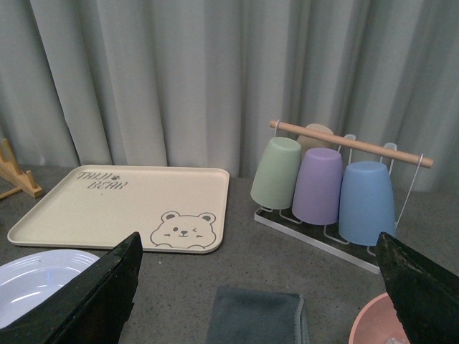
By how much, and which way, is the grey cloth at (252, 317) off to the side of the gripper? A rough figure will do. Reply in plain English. Around 2 centimetres to the right.
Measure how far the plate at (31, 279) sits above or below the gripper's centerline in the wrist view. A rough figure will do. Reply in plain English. Nudge it 26 centimetres down.
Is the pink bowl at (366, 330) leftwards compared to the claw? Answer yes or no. No.
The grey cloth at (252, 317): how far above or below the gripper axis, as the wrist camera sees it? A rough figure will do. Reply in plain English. I'd say 27 centimetres down.
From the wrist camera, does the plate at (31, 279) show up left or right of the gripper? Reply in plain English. The plate at (31, 279)? left.
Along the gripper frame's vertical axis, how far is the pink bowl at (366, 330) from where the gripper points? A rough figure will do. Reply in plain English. Go 20 centimetres down.
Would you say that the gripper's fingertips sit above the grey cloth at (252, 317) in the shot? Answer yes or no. Yes.
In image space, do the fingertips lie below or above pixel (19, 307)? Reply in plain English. In the photo, the fingertips are above pixel (19, 307).
